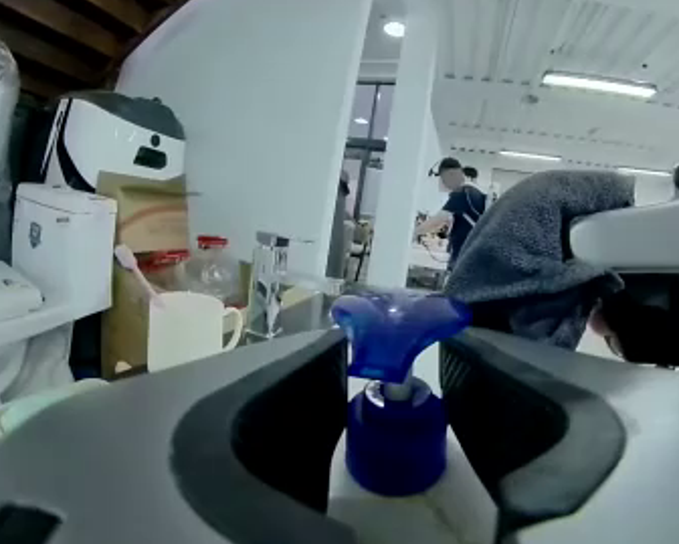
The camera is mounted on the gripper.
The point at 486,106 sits 3.37 metres from the camera.
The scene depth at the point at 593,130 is 3.25 metres.
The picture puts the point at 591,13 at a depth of 1.27 metres.
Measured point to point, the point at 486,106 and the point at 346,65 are 3.28 metres apart.
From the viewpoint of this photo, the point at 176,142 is 1.22 metres away.
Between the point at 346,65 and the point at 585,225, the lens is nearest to the point at 585,225.
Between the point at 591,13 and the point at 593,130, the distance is 2.71 metres.
